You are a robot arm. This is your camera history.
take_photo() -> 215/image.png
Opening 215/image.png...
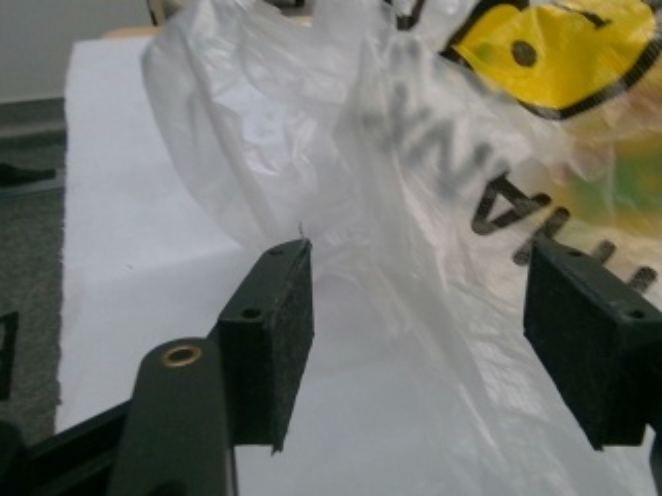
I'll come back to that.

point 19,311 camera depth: 95 cm.
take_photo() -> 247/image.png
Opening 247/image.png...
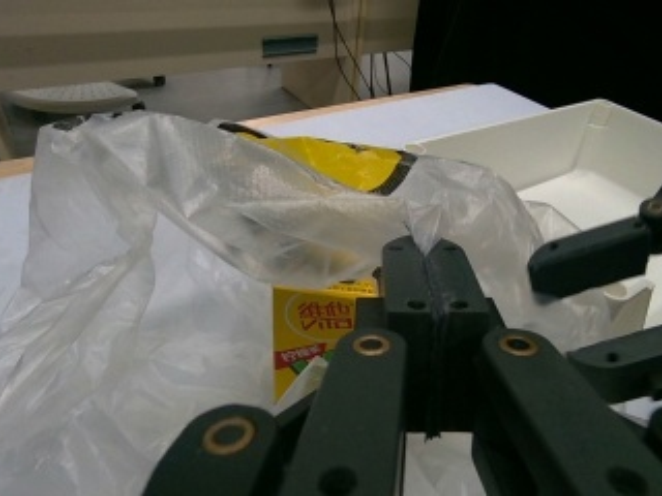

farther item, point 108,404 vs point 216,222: Point 108,404.
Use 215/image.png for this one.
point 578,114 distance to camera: 16 cm.
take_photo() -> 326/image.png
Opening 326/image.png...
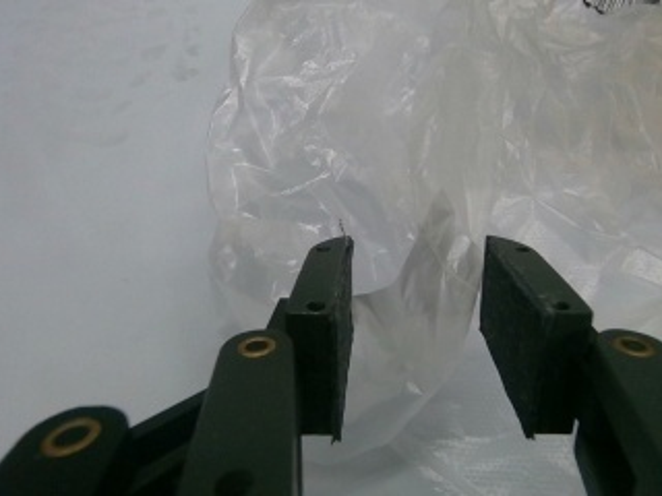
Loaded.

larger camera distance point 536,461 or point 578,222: Point 578,222.
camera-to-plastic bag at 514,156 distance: 18 cm.
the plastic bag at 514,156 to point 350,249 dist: 11 cm.
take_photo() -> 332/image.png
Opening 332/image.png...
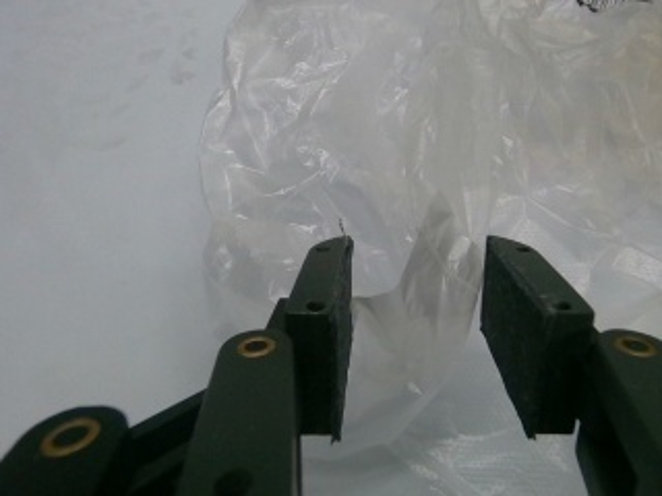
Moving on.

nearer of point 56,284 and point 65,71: Point 56,284.
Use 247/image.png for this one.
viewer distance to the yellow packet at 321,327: 19 cm.
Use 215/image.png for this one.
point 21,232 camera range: 110 cm.
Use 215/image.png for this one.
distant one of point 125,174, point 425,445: Point 125,174.
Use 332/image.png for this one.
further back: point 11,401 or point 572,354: Point 11,401.
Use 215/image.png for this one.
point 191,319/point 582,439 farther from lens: Point 191,319.
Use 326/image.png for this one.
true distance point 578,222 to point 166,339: 15 cm.
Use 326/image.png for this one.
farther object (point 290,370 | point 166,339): Point 166,339.
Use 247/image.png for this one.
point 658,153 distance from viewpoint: 43 cm.
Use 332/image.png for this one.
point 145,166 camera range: 20 cm.
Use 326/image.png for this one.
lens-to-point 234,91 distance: 17 cm.
